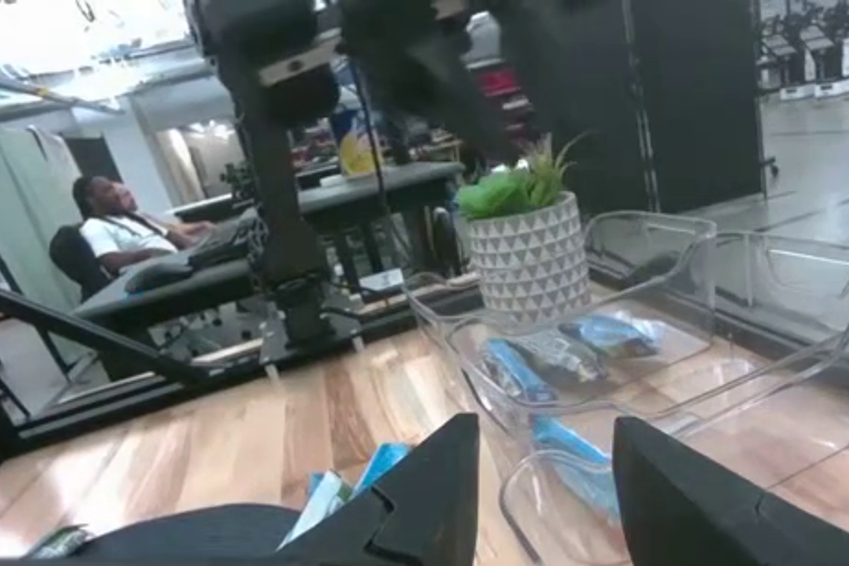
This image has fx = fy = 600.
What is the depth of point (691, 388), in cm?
47.7
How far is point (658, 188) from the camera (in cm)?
475.4
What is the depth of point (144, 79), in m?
4.09
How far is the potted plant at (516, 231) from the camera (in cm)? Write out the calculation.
Real size ≈ 12.3 cm
Edges: (471, 237), (579, 225)
Size in the image = √((579 - 471)² + (237 - 225)²) = 109 px
Depth = focal length × real size / size in the image = 600 × 12.3 / 109 = 67.7 cm
